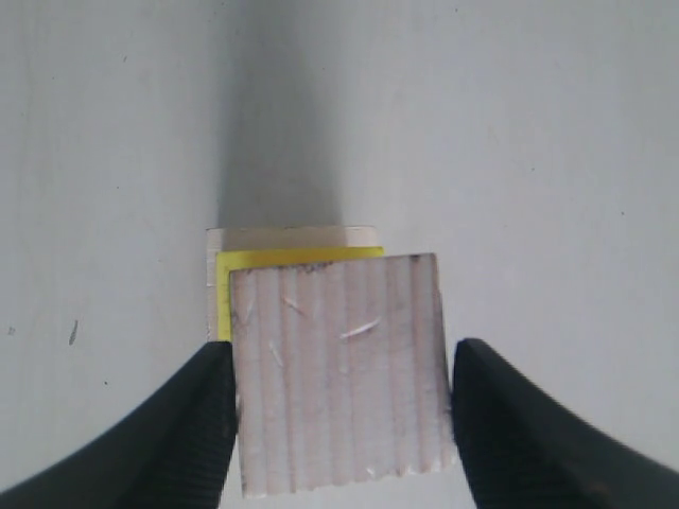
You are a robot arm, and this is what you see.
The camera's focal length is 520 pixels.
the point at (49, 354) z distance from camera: 11.6in
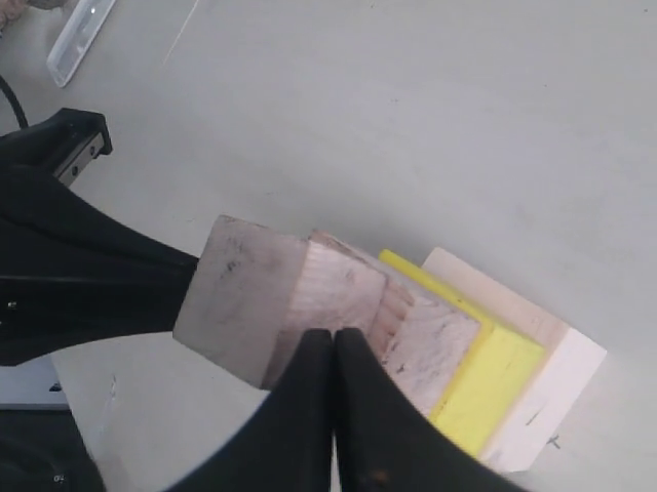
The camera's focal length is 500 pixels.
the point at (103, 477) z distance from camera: 20.9in
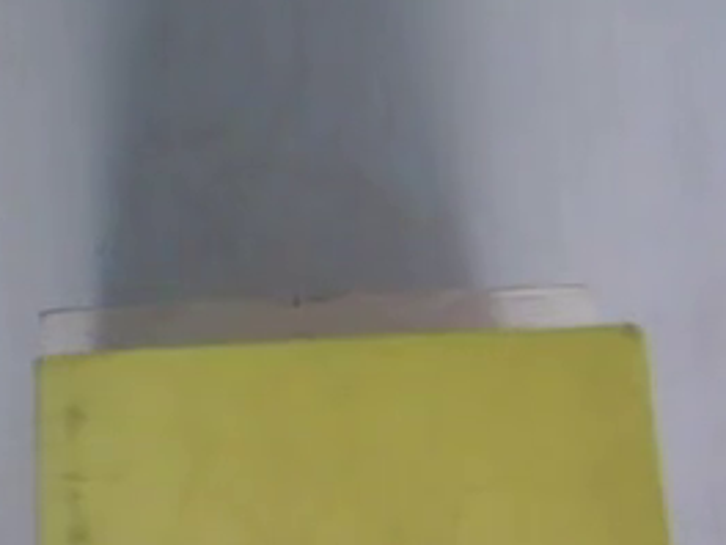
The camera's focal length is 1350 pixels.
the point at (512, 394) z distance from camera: 5.1in
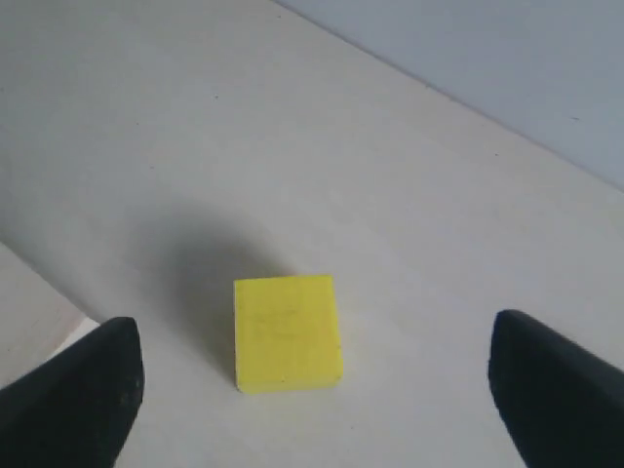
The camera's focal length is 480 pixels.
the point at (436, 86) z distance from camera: 16.9in
